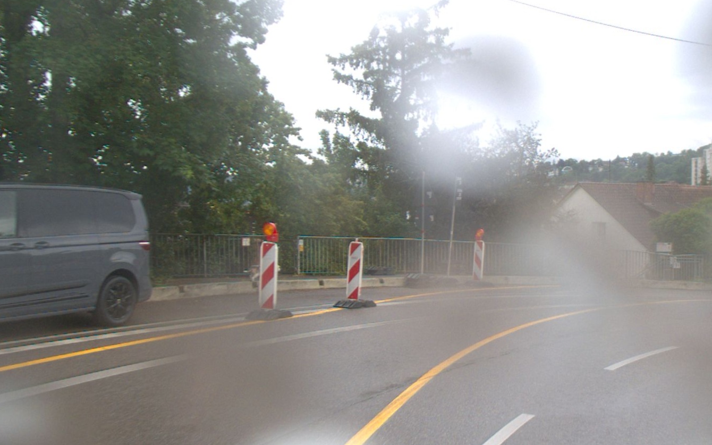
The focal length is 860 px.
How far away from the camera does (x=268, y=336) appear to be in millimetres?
11870

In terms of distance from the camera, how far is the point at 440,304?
56.7 feet

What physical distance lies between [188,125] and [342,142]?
14.8 m

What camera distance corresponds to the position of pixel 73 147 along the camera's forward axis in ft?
55.2

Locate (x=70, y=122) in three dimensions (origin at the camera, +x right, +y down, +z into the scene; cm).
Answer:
(-498, -166, 1520)

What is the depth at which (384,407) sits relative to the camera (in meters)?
7.37

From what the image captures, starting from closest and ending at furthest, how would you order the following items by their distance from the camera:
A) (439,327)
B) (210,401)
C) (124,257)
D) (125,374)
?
(210,401) < (125,374) < (124,257) < (439,327)

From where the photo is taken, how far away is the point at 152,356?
1001cm

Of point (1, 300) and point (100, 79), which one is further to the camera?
point (100, 79)

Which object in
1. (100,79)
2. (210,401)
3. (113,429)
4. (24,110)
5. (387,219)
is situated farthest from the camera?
(387,219)

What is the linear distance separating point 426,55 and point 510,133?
23.5 ft

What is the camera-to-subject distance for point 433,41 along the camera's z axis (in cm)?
3636

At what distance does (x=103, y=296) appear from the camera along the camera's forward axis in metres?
12.1

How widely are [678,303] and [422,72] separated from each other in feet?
57.1

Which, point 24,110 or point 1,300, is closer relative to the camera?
point 1,300

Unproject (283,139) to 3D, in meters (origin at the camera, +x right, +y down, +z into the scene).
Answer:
(-2.10, -2.30, 25.03)

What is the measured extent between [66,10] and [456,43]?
74.6ft

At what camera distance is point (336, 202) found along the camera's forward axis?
2510 cm

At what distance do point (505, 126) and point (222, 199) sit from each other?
466 inches

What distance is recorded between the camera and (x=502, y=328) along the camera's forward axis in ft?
44.3

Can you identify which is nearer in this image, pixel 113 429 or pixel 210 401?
pixel 113 429

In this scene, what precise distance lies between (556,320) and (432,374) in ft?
21.4

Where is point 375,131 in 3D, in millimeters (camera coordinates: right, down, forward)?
(721, -3221, 31933)
